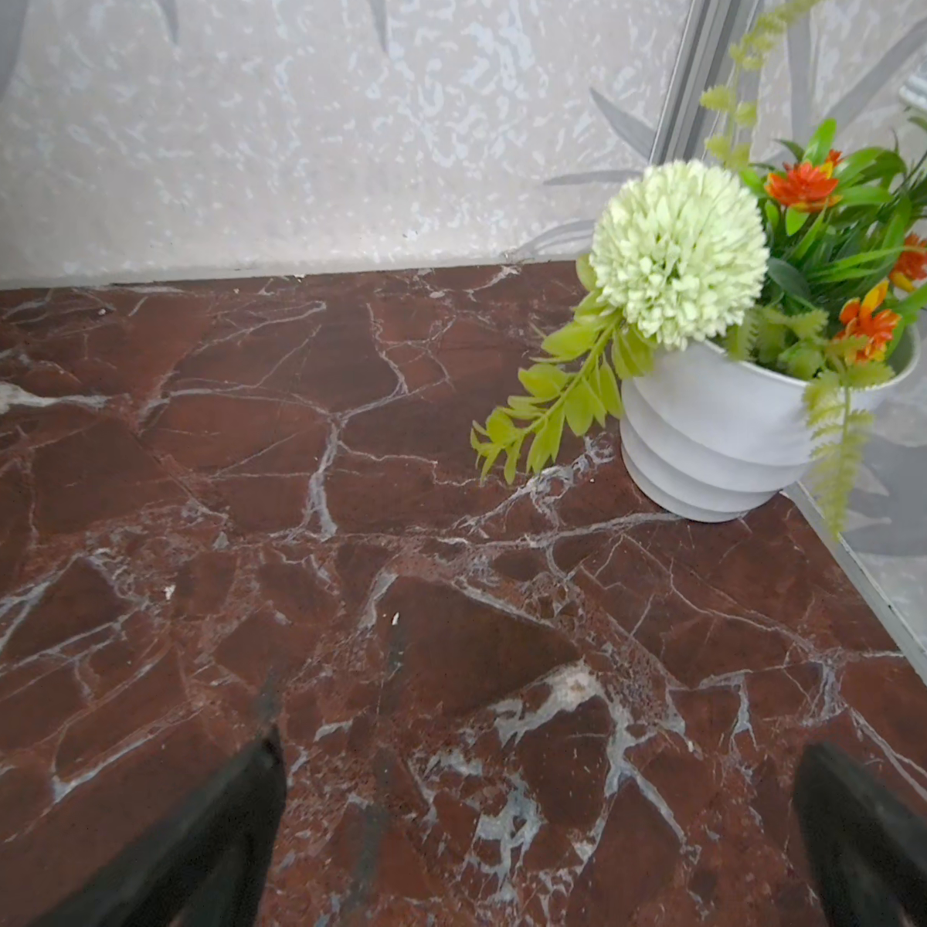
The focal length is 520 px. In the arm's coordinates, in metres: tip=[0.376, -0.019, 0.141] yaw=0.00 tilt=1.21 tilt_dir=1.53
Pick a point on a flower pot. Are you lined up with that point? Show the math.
Flower pot: pixel (709, 441)
Spot straight below the gripper: (491, 872)
Error right in the image ≈ 0.091 m
Error up in the image ≈ 0.143 m
Image right, in the arm's axes = (cos(yaw), sin(yaw)) = (cos(0.00), sin(0.00)) = (1.000, 0.000)
Image up, in the arm's axes = (-sin(yaw), cos(yaw)) = (0.000, 1.000)
Move = error right × image right + error up × image up = 0.091 × (1.000, 0.000) + 0.143 × (0.000, 1.000) = (0.091, 0.143) m
New position = tip + move = (0.376, -0.019) + (0.091, 0.143) = (0.467, 0.124) m
Length of the move = √(0.091² + 0.143²) = 0.169 m
Lined up (within 0.02 m)? 0.169 ≥ 0.02, so no
